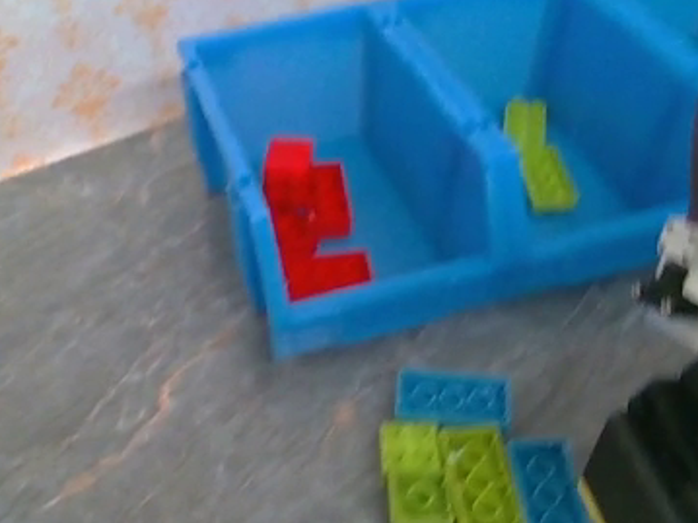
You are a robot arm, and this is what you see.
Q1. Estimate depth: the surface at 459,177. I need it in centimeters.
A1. 50.0

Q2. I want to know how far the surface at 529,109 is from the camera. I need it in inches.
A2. 26.3

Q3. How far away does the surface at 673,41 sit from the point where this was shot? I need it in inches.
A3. 21.6

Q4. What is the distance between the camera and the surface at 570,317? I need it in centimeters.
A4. 52.7

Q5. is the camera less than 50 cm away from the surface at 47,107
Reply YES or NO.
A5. NO.

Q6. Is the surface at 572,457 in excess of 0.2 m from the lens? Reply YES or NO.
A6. YES.

